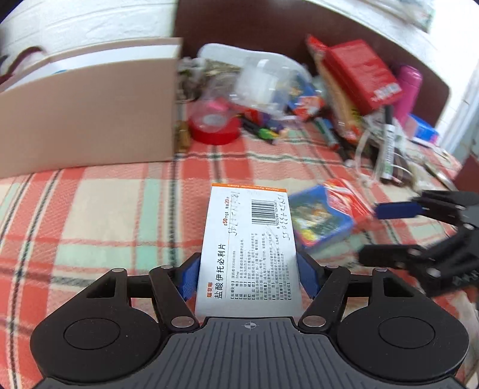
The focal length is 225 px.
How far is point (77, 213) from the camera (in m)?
0.172
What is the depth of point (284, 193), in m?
0.186
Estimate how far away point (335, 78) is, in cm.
33.6
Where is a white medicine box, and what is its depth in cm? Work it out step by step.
Pixel: (248, 248)
Edges: (201, 251), (296, 251)
Size in the image = 296 - 201 = 95 px
Real size ~ 6.2 cm
Depth = focal length * real size / size in the image = 225 * 6.2 / 95 = 14.7 cm
